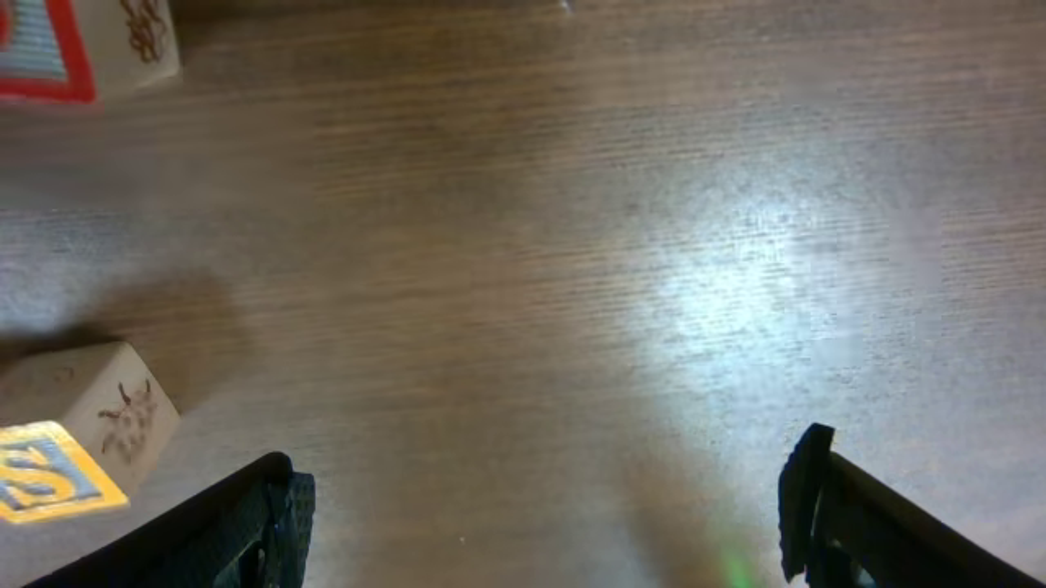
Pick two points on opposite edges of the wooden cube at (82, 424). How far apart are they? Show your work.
Actual size ~ 4.3 cm
Edges: (71, 349), (96, 509)
Apparent size = sqrt((96 - 71)**2 + (509 - 349)**2) = 162 px
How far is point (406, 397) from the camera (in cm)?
16.8
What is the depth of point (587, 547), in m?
0.219
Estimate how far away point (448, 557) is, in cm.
21.2
